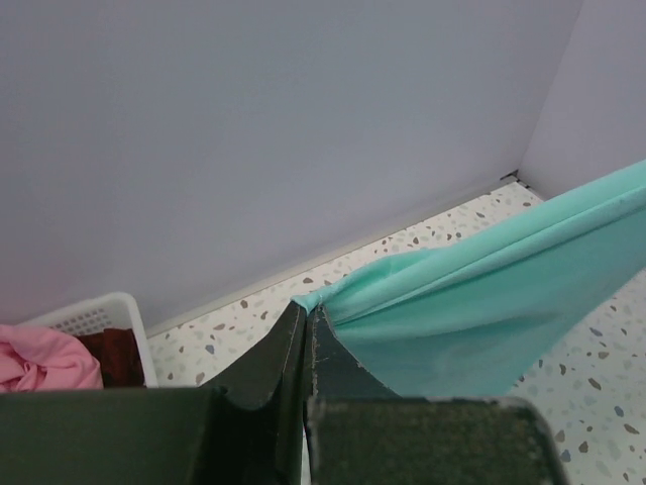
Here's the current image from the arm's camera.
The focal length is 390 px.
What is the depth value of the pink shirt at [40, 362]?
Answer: 0.558 meters.
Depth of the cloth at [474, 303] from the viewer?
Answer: 0.180 meters.
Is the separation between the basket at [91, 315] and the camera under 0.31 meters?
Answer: No.
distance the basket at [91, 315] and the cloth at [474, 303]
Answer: 0.623 meters.
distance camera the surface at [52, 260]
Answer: 0.545 meters.
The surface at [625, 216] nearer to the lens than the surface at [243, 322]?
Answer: Yes.
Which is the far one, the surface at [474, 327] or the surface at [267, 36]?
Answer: The surface at [267, 36].
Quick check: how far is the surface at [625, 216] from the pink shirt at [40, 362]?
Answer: 0.692 meters.
